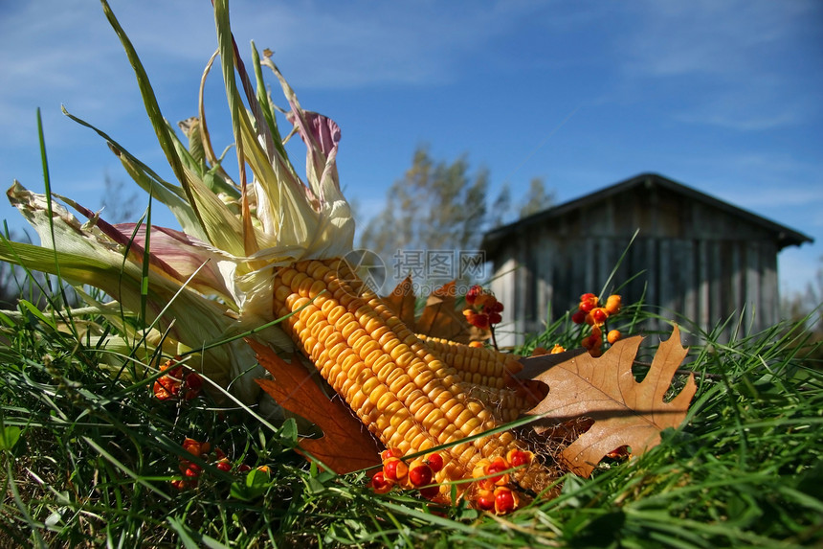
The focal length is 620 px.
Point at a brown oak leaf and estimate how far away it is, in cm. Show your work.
Pixel: (611, 399)
Edges: (528, 412), (695, 385)
Apparent size = sqrt((695 - 528)^2 + (412 - 385)^2) = 169 px
Physical size ≈ 11.0 cm
Depth = focal length * physical size / apparent size = 620 * 11.0 / 169 = 40.4 cm
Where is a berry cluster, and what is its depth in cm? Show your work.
Pixel: (482, 475)
Edges: (375, 473), (511, 485)
Apparent size = sqrt((511 - 375)^2 + (485 - 473)^2) = 137 px
Physical size ≈ 8.3 cm
Depth = focal length * physical size / apparent size = 620 * 8.3 / 137 = 37.6 cm
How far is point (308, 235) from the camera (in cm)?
52.4
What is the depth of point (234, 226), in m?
0.52
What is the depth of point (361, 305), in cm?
49.3
